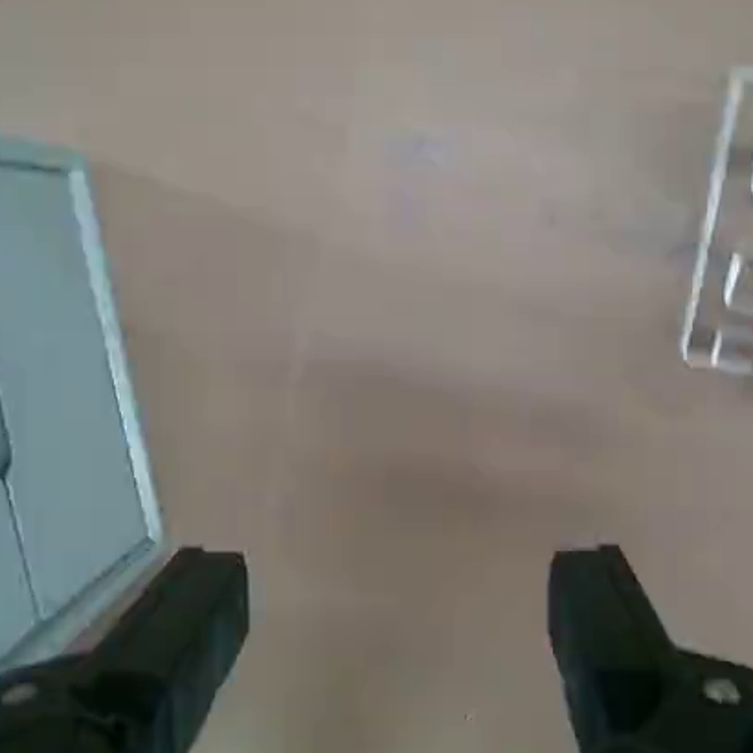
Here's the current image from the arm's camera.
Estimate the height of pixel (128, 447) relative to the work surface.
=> around 1.7 cm
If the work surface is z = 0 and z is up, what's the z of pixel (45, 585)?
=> around 14.7 cm
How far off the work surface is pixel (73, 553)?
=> around 11.3 cm
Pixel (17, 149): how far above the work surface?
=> around 7.8 cm
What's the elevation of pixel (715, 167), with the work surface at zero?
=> around 0.0 cm
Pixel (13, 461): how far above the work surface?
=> around 15.2 cm
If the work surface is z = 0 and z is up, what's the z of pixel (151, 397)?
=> around 0.0 cm
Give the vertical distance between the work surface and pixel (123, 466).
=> around 2.8 cm
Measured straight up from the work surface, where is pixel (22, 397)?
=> around 12.8 cm
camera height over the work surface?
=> around 58.7 cm
